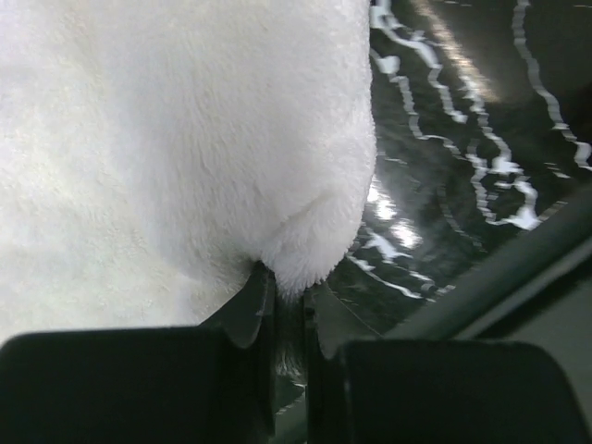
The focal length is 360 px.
Find the distance between the surface at x=196, y=302 and the camera.
(a) 6.8 cm (b) 14.7 cm
Answer: b
How much distance separates the camera from the surface at x=455, y=261?
(a) 4.6 cm (b) 9.0 cm (c) 17.4 cm
Answer: c
Compute the depth of the surface at x=12, y=171 in camera coordinates.
(a) 33.1 cm (b) 7.0 cm (c) 15.2 cm (d) 3.2 cm
Answer: c
depth from camera for the surface at x=567, y=276
(a) 27.5 cm (b) 17.9 cm (c) 11.7 cm (d) 7.6 cm
Answer: b
Which is further off, the surface at x=10, y=210 or the surface at x=504, y=352?
(a) the surface at x=504, y=352 (b) the surface at x=10, y=210
Answer: b
From where this photo was taken, how far away is the surface at x=526, y=278?
(a) 12.2 cm (b) 26.1 cm (c) 17.9 cm (d) 38.0 cm
Answer: c
distance the surface at x=10, y=210 and the surface at x=455, y=261
(a) 20.4 cm (b) 38.7 cm (c) 73.5 cm (d) 10.7 cm
Answer: a
